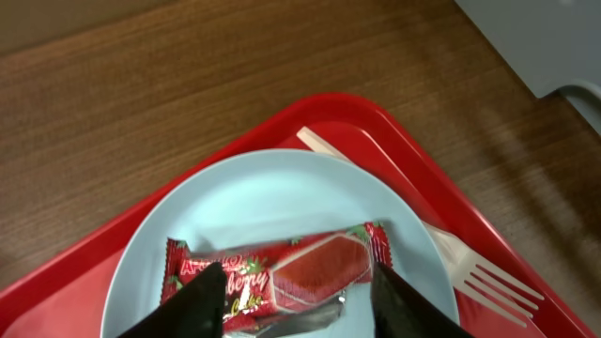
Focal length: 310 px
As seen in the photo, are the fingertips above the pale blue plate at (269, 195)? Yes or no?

No.

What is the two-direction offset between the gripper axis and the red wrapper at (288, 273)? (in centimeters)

0.6 to the left, 5.4 down

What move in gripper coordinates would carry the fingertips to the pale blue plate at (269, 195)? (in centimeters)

2.0 to the left, 3.1 down, 10.0 forward

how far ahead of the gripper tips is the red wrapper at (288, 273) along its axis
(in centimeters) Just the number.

5.5

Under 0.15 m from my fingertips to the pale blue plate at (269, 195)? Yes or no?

Yes.

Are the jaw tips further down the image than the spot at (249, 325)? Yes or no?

No.

